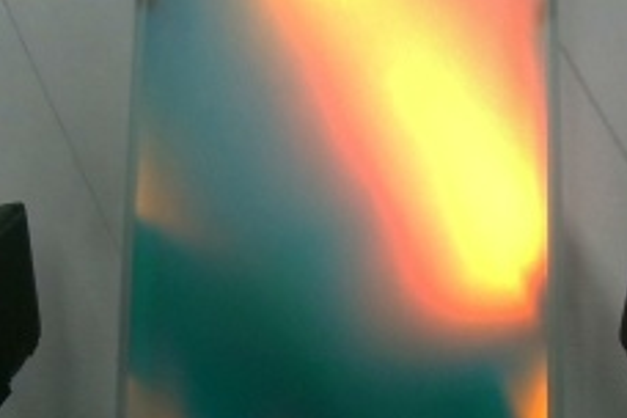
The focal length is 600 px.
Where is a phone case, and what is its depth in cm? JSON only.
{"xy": [339, 389], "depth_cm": 9.1}
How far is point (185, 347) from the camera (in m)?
0.108
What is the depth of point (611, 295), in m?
0.102
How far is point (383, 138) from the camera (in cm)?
10.8
